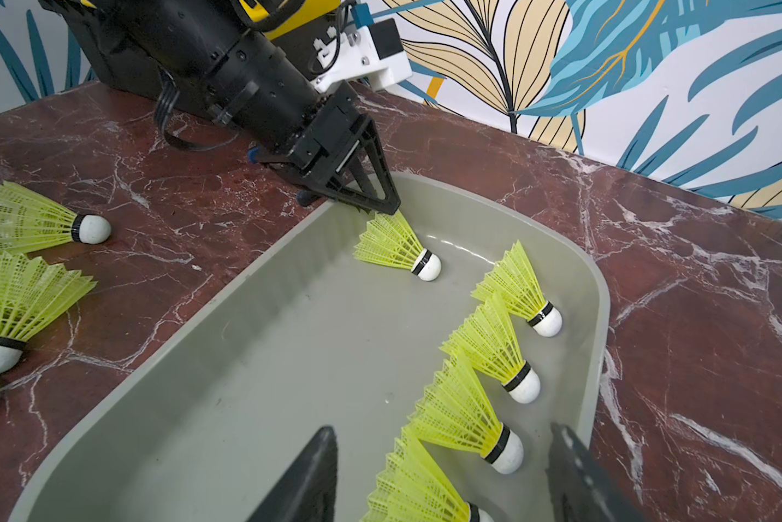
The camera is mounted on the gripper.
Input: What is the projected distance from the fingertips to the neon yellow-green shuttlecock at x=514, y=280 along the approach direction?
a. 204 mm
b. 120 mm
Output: a. 204 mm
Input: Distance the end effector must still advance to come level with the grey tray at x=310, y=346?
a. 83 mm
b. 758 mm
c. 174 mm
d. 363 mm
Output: c. 174 mm
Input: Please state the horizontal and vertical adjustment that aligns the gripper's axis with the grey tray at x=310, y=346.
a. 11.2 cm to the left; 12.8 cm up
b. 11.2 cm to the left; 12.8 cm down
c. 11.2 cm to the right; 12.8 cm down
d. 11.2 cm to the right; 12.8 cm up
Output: b. 11.2 cm to the left; 12.8 cm down
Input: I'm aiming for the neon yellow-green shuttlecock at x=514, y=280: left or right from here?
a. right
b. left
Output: a. right
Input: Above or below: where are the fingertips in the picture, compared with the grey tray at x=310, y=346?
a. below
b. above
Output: a. below
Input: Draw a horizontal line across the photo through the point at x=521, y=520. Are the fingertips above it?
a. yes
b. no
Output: a. yes
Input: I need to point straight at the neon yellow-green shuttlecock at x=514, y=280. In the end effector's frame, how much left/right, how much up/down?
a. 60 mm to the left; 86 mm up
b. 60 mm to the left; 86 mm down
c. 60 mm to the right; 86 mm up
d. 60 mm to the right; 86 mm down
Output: d. 60 mm to the right; 86 mm down
